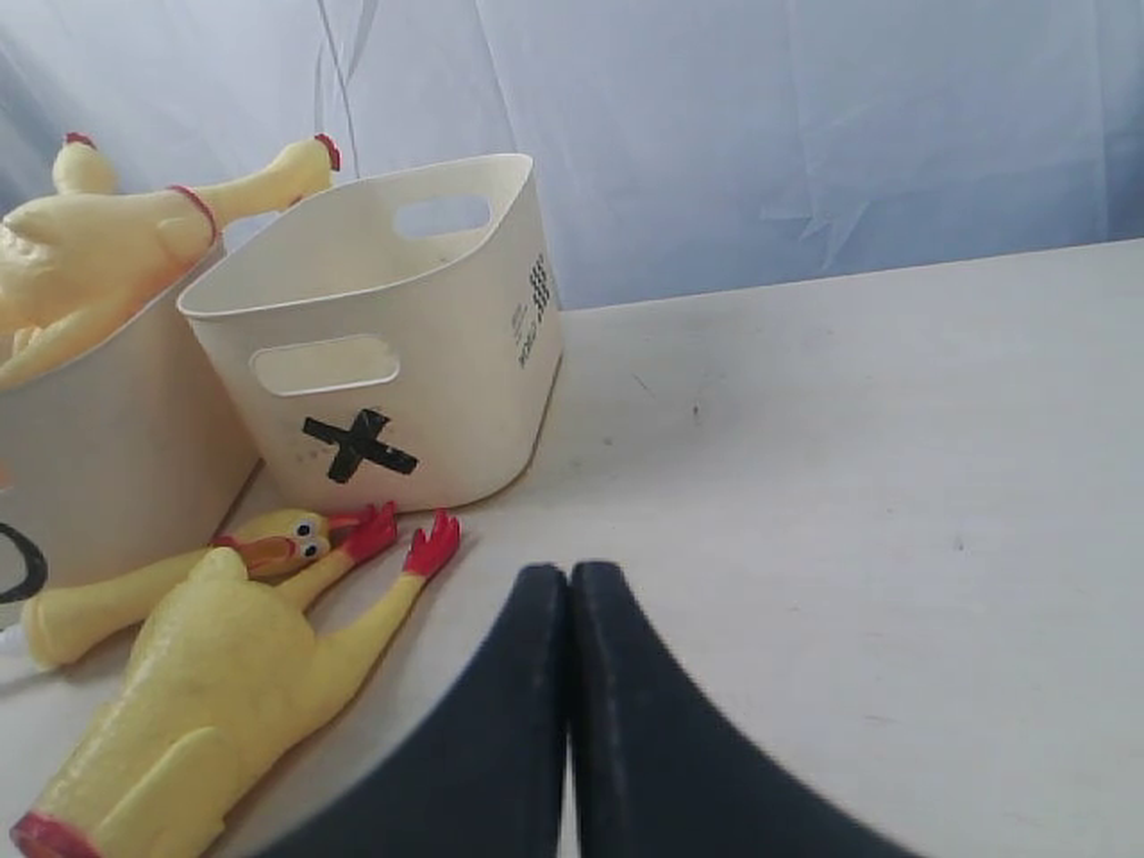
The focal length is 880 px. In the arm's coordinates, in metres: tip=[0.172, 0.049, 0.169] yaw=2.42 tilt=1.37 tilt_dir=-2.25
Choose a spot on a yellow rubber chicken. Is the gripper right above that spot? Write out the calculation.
Yellow rubber chicken: pixel (233, 678)
Where the gripper would land: below the image
Gap right in the image ≈ -0.161 m
Gap up in the image ≈ 0.145 m
Image right, in the arm's axes = (cos(yaw), sin(yaw)) = (cos(2.42), sin(2.42)) = (-0.751, 0.661)
Image up, in the arm's axes = (-sin(yaw), cos(yaw)) = (-0.661, -0.751)
Move = gap right * image right + gap up * image up = -0.161 * (-0.751, 0.661) + 0.145 * (-0.661, -0.751) = (0.025, -0.215) m
Goal = tip + move = (0.172, 0.049) + (0.025, -0.215) = (0.197, -0.166) m
Length of the move = sqrt(0.025^2 + (-0.215)^2) = 0.216 m
Lined up (within 0.02 m)? 0.216 >= 0.02, so no
